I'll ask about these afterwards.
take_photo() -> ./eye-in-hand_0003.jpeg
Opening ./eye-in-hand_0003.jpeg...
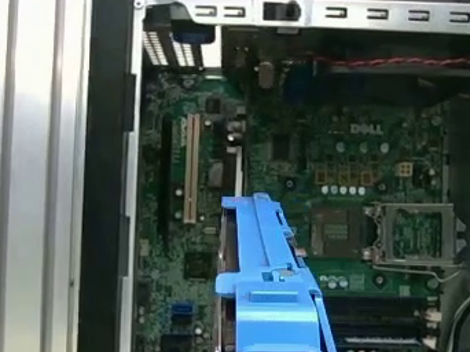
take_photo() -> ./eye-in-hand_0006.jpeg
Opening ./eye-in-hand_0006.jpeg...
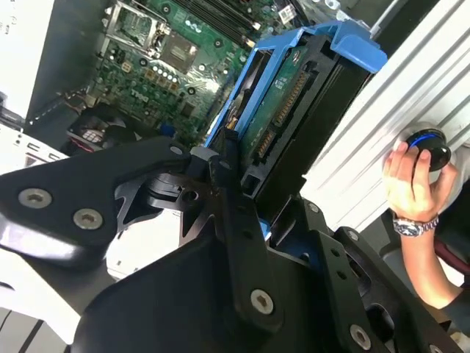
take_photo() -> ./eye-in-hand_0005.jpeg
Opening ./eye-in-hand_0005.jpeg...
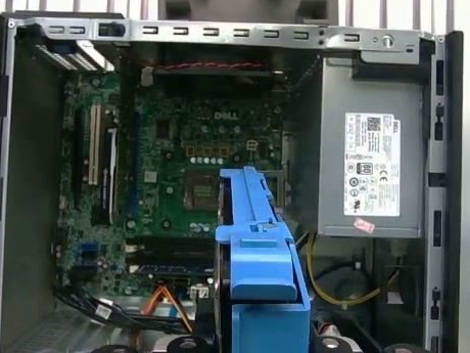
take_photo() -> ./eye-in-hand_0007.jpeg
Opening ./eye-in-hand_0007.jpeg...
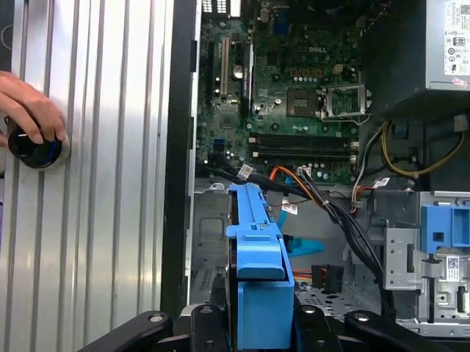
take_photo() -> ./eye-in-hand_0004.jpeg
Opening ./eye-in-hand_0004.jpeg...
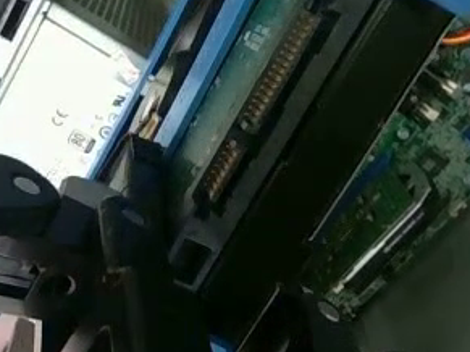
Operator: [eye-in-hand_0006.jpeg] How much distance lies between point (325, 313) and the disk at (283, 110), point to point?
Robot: roughly 7.4 cm
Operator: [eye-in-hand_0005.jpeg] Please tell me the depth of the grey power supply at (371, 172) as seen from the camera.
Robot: About 30.9 cm from the camera.
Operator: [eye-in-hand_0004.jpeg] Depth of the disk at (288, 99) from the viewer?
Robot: Close to 11.8 cm.
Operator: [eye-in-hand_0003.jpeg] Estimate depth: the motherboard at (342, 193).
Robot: Roughly 43.3 cm from the viewpoint.
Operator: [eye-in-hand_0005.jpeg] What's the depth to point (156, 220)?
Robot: I'd estimate 44.4 cm.
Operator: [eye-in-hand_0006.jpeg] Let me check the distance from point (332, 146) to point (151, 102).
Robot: I get 29.2 cm.
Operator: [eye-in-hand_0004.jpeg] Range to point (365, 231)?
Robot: Roughly 44.7 cm from the viewpoint.
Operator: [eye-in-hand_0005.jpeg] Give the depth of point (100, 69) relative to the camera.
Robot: About 42.7 cm.
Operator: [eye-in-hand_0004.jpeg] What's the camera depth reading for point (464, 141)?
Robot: It's roughly 48.4 cm from the lens.
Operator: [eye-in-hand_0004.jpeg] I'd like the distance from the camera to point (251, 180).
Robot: Looks like 12.1 cm.
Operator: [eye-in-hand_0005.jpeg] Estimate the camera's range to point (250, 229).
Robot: About 13.2 cm from the camera.
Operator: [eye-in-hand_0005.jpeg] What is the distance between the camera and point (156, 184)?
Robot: It's about 44.4 cm away.
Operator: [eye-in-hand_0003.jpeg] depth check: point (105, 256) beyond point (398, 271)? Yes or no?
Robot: no
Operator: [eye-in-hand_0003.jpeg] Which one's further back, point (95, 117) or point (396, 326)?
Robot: The more distant is point (396, 326).
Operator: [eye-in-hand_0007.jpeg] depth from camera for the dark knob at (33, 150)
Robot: Depth: 39.6 cm.
